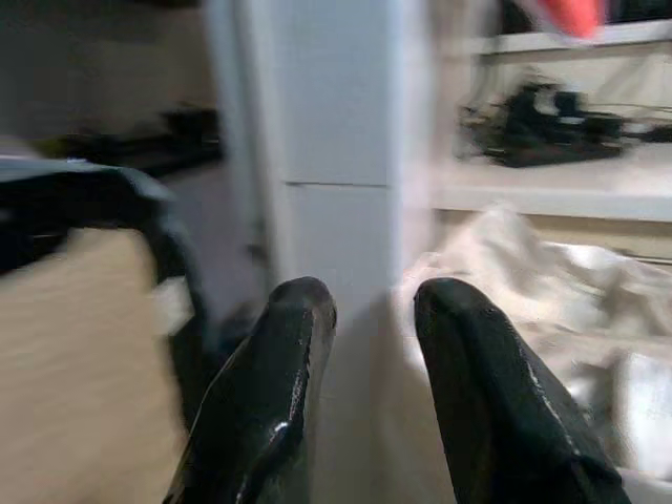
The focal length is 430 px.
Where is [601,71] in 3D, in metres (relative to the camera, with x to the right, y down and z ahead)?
(0.525, -0.358, 0.854)

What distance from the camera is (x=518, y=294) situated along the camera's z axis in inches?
16.91

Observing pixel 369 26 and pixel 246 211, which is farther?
pixel 246 211

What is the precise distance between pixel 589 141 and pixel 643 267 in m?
0.45

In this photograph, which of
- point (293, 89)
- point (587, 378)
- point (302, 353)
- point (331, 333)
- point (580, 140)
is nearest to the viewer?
point (302, 353)

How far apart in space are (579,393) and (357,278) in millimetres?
223

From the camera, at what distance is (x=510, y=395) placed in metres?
0.06

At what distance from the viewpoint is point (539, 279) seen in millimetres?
452

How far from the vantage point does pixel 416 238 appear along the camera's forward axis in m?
0.46

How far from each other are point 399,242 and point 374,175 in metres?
0.07

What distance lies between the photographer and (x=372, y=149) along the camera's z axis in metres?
0.38

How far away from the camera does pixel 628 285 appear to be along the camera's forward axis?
41.5 cm

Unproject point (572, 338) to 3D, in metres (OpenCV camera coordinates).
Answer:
(0.186, 0.071, 0.339)

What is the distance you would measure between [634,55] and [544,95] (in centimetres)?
20.6

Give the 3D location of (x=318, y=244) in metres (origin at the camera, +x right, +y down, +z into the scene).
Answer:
(-0.021, -0.006, 0.440)

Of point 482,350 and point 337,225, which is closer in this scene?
point 482,350

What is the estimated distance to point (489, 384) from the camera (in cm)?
6.3

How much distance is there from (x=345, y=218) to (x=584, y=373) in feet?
0.78

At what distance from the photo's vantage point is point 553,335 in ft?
1.15

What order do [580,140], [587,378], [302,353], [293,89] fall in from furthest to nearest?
1. [580,140]
2. [293,89]
3. [587,378]
4. [302,353]

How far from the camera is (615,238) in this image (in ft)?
1.69

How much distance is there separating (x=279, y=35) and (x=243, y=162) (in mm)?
118

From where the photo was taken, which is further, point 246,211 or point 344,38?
point 246,211
